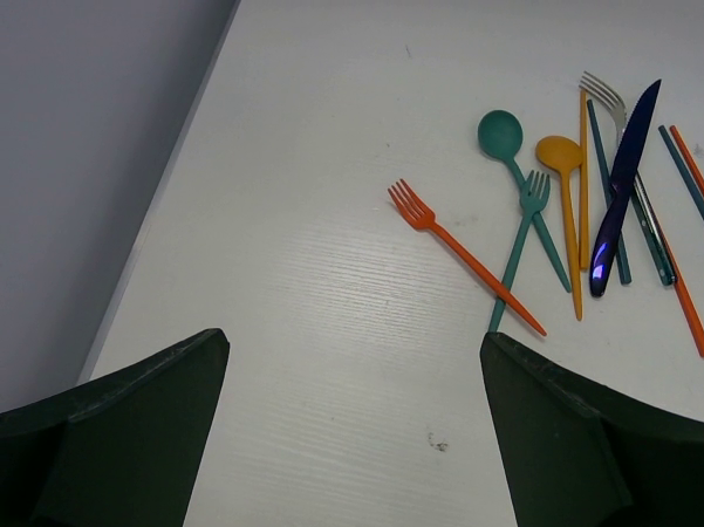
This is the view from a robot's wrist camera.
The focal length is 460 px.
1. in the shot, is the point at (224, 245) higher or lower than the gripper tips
Higher.
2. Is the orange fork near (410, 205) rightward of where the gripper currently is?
Yes.
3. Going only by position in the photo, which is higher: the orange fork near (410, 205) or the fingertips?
The orange fork near (410, 205).
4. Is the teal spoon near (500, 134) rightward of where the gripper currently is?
Yes.
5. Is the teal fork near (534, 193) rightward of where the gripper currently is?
Yes.
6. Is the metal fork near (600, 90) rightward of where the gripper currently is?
Yes.
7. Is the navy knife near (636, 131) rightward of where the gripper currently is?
Yes.
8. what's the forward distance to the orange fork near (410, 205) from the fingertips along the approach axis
Approx. 9.0 inches.
